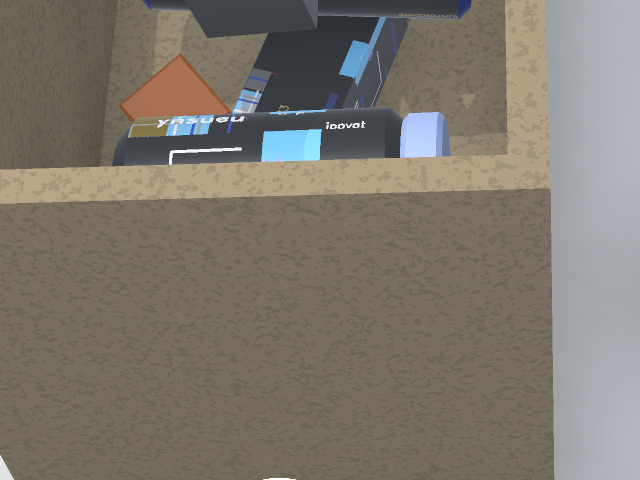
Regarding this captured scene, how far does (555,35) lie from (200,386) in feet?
0.900

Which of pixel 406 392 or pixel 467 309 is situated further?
pixel 406 392

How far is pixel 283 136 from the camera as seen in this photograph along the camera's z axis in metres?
0.715

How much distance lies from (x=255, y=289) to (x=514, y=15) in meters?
0.115

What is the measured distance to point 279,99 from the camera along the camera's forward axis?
0.803 m

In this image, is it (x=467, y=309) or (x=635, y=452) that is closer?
(x=467, y=309)

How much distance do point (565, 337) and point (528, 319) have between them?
0.533ft

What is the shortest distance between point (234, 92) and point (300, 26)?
11.1 centimetres

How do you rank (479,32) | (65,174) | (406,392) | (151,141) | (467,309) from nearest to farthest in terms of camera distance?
1. (65,174)
2. (467,309)
3. (406,392)
4. (151,141)
5. (479,32)

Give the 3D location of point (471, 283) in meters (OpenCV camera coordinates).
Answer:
(0.046, 0.013, 0.607)

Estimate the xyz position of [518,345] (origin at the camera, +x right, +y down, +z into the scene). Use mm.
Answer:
(64, 34, 639)

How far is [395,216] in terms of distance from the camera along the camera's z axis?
57.6 cm

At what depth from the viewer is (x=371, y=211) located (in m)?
0.574

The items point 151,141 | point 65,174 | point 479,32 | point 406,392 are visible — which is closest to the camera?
point 65,174

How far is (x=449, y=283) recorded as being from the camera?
1.993ft

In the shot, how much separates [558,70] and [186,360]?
268mm

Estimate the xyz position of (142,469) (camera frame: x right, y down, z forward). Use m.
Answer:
(-0.065, 0.084, 0.730)

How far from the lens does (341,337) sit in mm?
639

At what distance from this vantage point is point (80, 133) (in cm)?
81.3

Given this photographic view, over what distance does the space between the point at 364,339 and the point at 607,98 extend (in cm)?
24.6

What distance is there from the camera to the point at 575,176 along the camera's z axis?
82.2 cm

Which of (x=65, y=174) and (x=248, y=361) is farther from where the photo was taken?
(x=248, y=361)

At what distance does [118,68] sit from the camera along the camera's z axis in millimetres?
873
